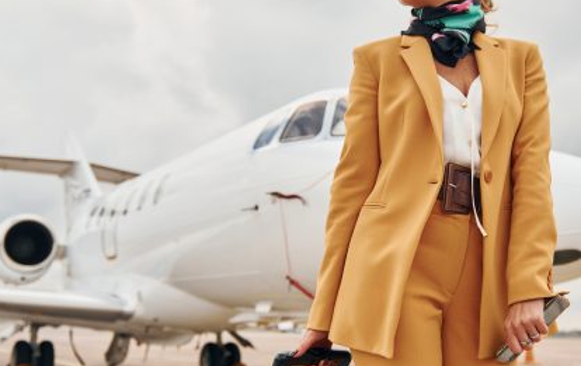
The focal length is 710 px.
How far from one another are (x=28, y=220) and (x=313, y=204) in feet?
25.6

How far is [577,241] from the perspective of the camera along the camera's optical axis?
15.2 feet

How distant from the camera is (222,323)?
9469mm

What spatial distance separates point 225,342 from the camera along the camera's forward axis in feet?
40.3

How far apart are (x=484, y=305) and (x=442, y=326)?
12 centimetres

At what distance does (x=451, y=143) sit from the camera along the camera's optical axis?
6.32 feet

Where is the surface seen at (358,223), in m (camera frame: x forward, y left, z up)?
(1.94, -0.19, -0.11)

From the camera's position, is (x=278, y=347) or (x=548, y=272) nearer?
(x=548, y=272)

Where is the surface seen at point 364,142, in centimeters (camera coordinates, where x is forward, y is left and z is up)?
(202, -21, 12)

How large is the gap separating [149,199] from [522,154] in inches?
350

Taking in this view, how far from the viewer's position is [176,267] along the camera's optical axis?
9.29m

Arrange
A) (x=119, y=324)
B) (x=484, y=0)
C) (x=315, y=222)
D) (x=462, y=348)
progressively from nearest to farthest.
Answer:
(x=462, y=348) → (x=484, y=0) → (x=315, y=222) → (x=119, y=324)

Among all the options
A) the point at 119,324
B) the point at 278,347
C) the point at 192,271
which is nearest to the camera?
the point at 192,271

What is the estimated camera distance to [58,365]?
15.7 meters

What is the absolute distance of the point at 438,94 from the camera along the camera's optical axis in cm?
193

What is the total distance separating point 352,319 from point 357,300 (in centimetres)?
5

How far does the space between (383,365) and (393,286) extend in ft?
0.65

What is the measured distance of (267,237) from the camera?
23.1 feet

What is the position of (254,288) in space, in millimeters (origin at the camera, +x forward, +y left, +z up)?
(7675, 379, -1129)

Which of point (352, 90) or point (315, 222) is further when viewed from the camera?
point (315, 222)

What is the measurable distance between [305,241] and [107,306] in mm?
4797

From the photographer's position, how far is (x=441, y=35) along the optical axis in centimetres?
199

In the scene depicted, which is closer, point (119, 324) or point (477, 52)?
point (477, 52)
